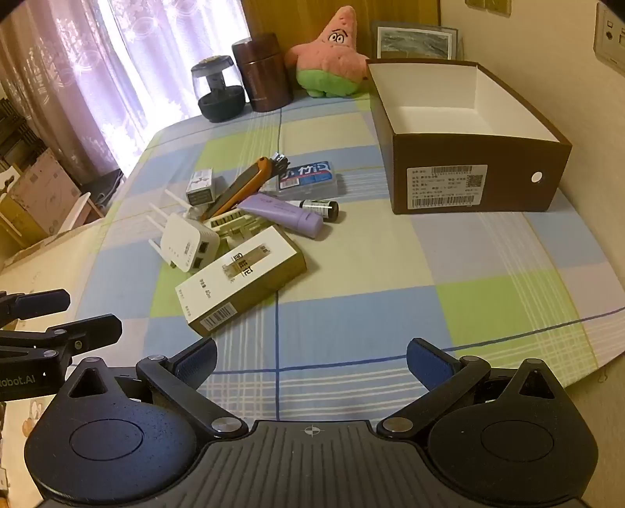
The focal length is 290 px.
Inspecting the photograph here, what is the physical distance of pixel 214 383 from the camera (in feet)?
0.92

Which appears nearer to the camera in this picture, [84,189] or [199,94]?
[199,94]

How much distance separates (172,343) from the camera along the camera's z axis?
0.32m

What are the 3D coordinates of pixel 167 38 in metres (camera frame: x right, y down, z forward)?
(-0.774, -1.250, 1.059)

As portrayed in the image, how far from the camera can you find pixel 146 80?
1.22 m

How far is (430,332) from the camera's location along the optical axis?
272 mm

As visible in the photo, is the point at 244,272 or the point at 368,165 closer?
the point at 244,272

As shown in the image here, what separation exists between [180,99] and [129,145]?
1.647ft

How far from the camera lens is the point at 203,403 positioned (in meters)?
0.06

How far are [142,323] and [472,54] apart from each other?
0.84 m

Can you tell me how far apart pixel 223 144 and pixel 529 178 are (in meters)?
0.58

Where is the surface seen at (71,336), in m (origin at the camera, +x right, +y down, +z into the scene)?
(-0.133, 0.036, 0.119)

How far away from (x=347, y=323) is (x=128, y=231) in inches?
16.95

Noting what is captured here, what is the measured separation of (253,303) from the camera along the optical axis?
32.5cm

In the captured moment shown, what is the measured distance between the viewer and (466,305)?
0.28 m

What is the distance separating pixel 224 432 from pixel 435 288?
0.950 feet

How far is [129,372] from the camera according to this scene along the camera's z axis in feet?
0.26

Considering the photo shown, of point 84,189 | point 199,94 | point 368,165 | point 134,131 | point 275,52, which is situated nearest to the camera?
point 368,165

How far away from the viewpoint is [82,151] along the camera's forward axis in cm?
147.2

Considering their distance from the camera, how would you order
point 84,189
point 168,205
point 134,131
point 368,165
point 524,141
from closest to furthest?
1. point 524,141
2. point 368,165
3. point 168,205
4. point 134,131
5. point 84,189

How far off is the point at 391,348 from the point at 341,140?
391 millimetres

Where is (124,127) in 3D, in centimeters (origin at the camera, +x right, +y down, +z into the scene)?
(-119.4, -91.8, 143.6)
